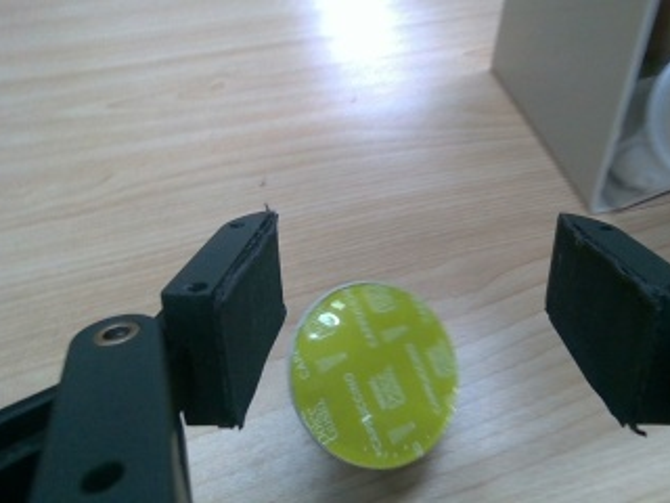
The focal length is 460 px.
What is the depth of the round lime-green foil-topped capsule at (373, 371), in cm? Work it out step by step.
True size ≈ 5.3 cm
Endpoints: (373, 283), (373, 468)
Size in the image = 468 − 283 = 185 px
Depth = focal length × true size / size in the image = 460 × 5.3 / 185 = 13.2 cm
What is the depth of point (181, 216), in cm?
20.9
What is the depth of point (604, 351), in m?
0.087
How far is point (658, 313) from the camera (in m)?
0.072
